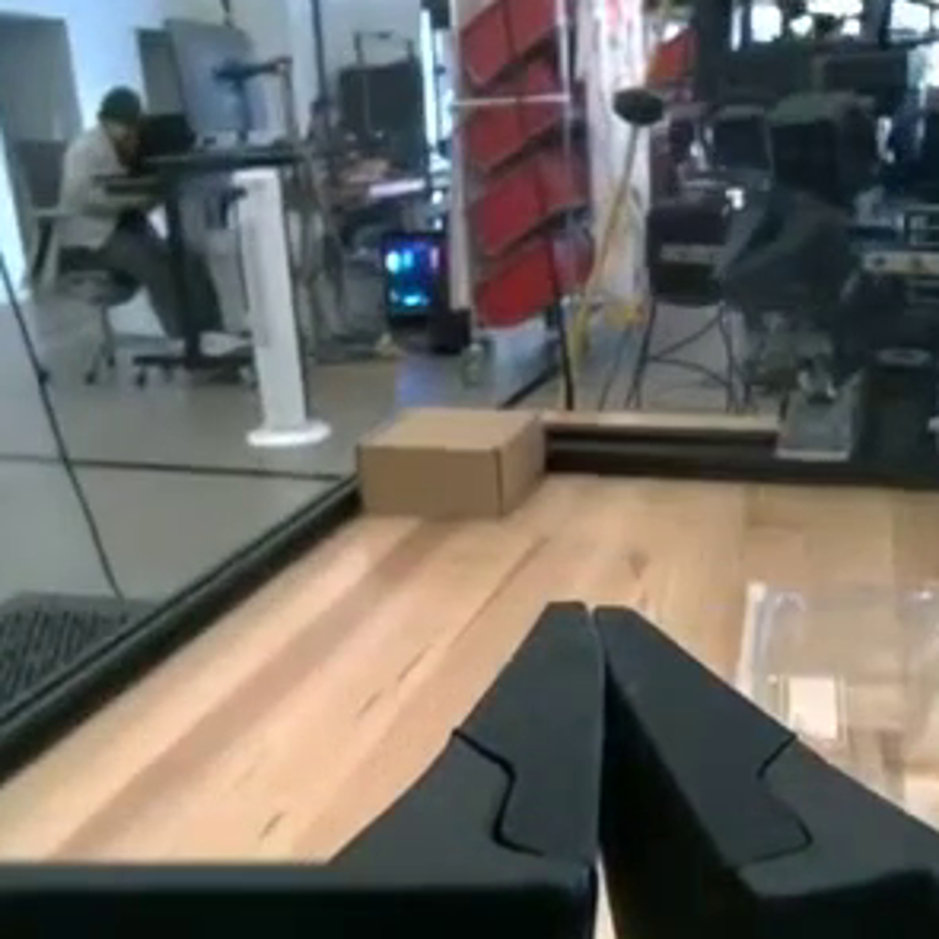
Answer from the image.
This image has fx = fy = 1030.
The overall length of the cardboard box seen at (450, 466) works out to thirteen centimetres.
